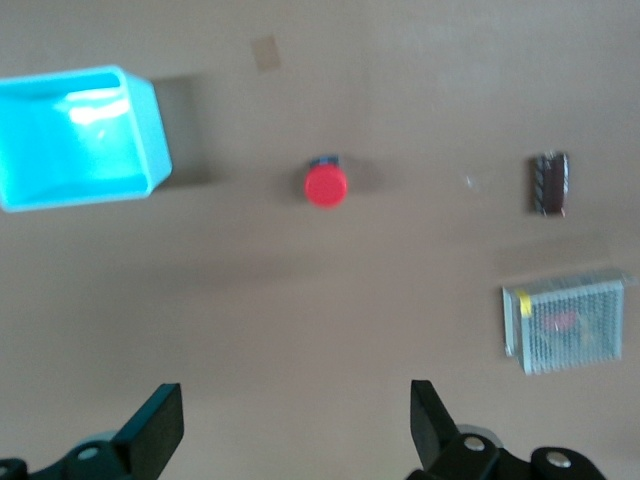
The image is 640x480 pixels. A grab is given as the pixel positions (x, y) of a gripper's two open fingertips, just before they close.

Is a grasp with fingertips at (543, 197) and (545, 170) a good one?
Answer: No

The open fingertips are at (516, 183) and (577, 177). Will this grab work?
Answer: Yes

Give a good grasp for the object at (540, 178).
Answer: [[523, 187], [568, 180]]

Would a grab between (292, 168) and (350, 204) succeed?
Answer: Yes

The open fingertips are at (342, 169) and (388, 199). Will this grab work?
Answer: No

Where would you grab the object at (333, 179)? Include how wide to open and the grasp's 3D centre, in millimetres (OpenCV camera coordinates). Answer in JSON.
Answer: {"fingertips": [[295, 178], [355, 180]], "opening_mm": 57, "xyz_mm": [2, -62, 372]}

